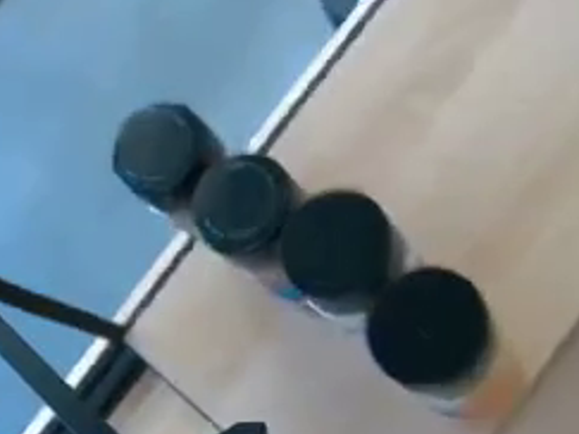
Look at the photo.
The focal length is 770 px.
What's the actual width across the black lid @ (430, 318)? 1.7 inches
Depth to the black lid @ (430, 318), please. 10.5 inches
